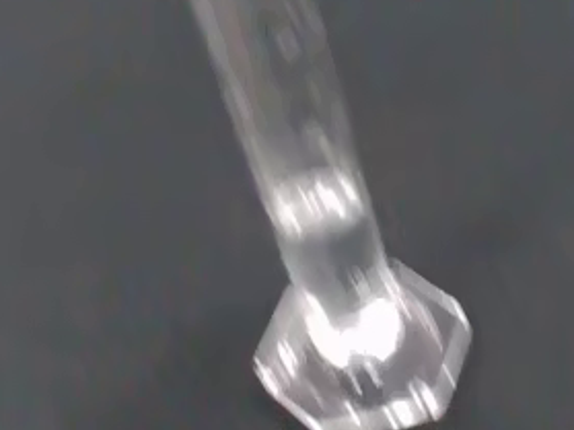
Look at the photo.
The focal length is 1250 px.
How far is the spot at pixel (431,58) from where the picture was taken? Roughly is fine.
Roughly 18 in

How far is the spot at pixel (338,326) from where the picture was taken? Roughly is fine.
Roughly 13 in

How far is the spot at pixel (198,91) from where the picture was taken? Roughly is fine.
Roughly 19 in

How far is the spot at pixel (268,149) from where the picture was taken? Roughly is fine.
Roughly 12 in

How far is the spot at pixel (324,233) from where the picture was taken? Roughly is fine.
Roughly 12 in

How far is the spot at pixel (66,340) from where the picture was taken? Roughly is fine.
Roughly 16 in

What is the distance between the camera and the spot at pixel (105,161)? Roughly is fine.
Roughly 18 in

